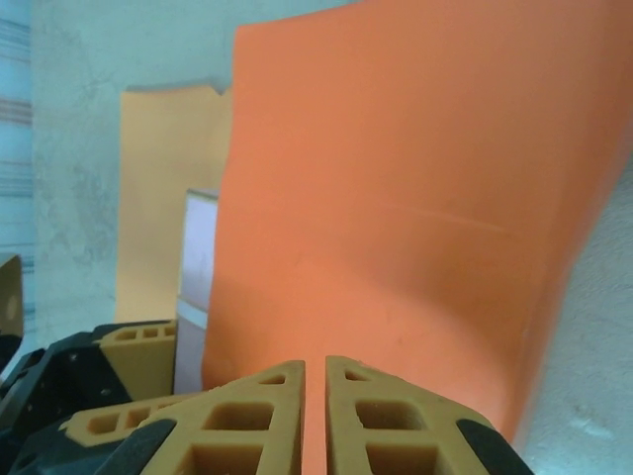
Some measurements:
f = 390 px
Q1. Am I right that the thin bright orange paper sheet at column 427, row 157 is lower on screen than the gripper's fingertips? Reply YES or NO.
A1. NO

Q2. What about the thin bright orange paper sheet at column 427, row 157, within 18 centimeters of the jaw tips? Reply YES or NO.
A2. YES

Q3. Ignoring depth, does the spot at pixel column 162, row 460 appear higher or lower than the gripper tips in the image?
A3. lower

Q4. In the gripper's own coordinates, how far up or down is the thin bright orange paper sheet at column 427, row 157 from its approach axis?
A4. 3.2 centimeters up

